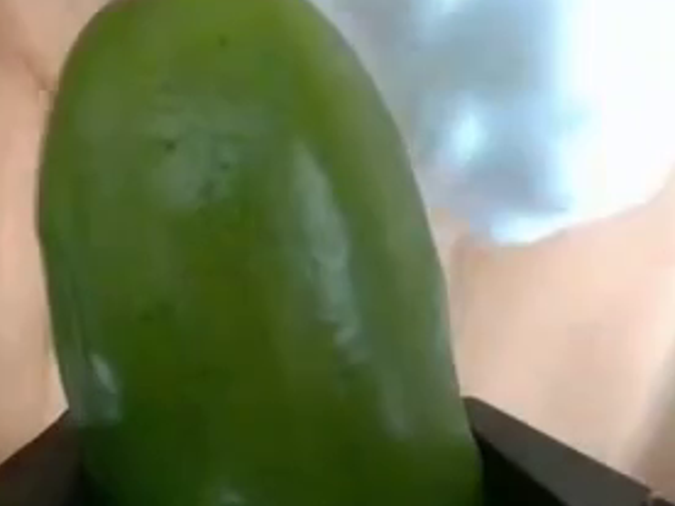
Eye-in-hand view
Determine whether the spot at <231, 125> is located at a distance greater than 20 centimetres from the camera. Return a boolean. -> False
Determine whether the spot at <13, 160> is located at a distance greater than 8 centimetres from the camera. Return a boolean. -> True
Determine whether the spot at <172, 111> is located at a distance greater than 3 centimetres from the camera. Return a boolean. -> True
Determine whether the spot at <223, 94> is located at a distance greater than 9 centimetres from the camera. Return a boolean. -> False
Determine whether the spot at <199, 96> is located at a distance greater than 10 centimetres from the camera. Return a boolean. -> False
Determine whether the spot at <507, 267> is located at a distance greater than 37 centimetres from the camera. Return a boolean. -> False
